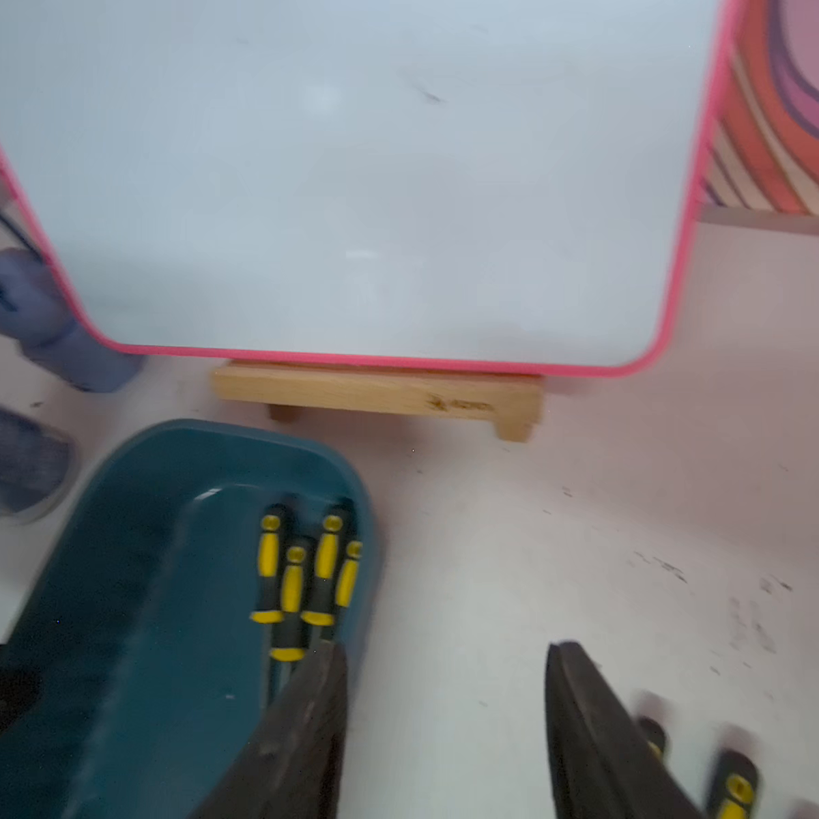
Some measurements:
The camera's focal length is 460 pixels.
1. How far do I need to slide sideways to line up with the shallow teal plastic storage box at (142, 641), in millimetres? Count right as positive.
-183
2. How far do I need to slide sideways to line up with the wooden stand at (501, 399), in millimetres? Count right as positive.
+20
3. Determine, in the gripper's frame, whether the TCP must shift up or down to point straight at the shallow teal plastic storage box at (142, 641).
down
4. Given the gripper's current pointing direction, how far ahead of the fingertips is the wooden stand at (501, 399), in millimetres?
152
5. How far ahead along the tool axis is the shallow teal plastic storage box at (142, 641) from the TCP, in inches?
4.6
